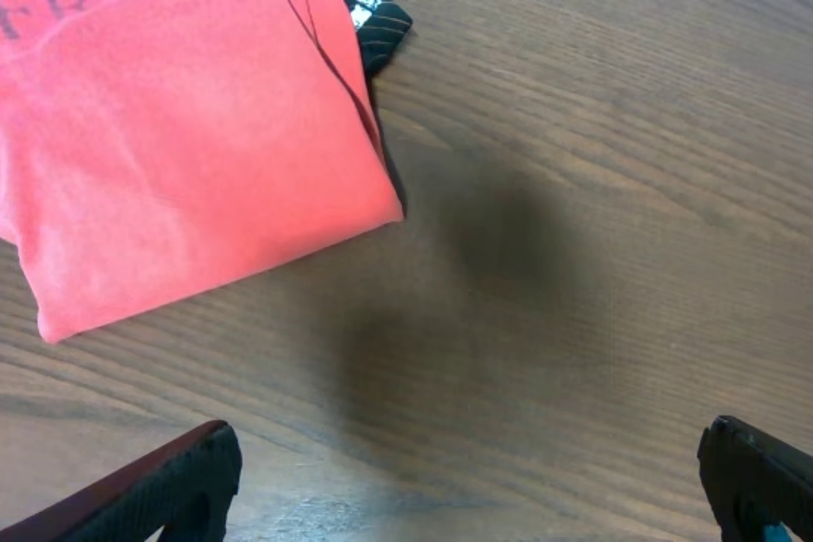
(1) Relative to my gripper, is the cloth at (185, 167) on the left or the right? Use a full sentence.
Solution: To grasp the cloth at (185, 167), the jaws have to slide left.
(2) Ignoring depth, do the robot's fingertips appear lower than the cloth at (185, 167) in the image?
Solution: Yes.
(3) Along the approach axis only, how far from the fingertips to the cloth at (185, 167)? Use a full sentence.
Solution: The approach depth from the fingertips to the cloth at (185, 167) is about 5.5in.
